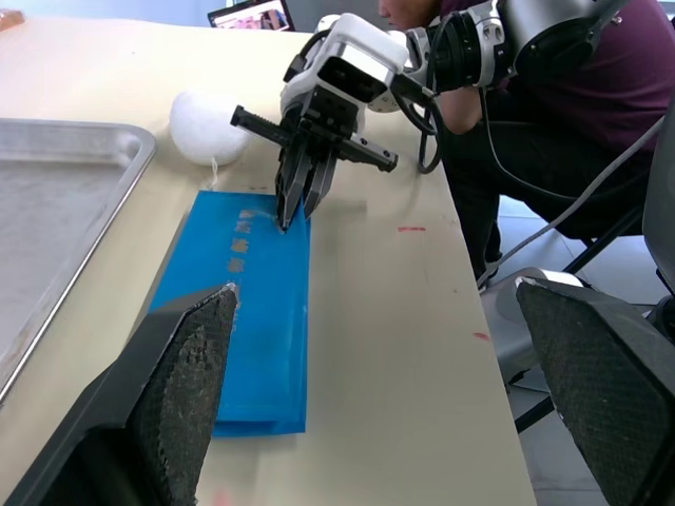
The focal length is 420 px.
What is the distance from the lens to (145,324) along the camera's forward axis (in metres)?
0.07

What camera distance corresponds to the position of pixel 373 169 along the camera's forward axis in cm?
35.8

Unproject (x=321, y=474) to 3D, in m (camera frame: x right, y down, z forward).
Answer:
(-0.008, 0.096, 0.177)

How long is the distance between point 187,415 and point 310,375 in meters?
0.14

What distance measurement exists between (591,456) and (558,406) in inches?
0.46

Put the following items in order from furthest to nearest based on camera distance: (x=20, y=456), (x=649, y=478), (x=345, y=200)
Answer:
(x=345, y=200) → (x=20, y=456) → (x=649, y=478)

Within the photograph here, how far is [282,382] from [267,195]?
15.0cm

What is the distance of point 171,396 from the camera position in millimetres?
66

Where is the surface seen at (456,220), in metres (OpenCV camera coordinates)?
(0.086, -0.023, 0.310)

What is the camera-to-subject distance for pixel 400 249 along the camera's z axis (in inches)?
11.28

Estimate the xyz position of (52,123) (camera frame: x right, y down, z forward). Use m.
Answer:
(-0.245, -0.109, 0.346)

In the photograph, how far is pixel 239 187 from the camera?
1.076ft

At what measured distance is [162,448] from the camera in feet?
0.21

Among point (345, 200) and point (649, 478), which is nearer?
point (649, 478)

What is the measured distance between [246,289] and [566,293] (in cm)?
18.0

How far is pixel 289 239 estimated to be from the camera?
264 mm

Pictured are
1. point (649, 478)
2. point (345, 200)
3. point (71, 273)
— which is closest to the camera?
point (649, 478)

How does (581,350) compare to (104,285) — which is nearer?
(581,350)

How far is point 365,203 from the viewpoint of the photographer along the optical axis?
0.32 m

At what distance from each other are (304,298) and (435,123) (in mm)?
184

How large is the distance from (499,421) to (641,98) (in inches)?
33.12

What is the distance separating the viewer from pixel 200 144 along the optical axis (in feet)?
1.07

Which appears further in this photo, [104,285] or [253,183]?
[253,183]
